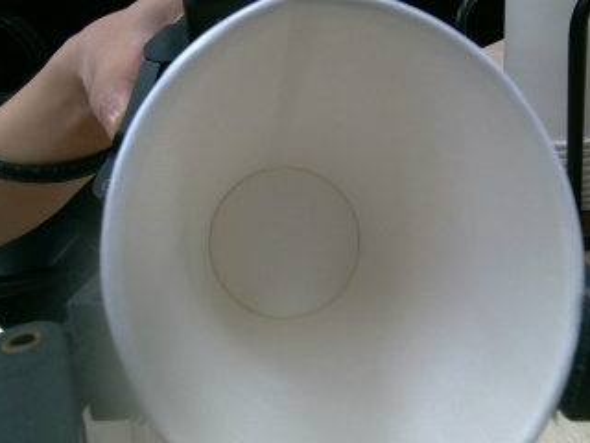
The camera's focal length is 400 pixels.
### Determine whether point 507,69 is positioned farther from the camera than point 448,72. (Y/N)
Y.

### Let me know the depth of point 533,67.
19.5 centimeters.

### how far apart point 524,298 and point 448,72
4.0 centimeters.

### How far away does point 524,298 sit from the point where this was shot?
6.8 centimeters.

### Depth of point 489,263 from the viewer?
7.4 centimeters.

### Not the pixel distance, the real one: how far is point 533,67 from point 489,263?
16.8 centimeters.

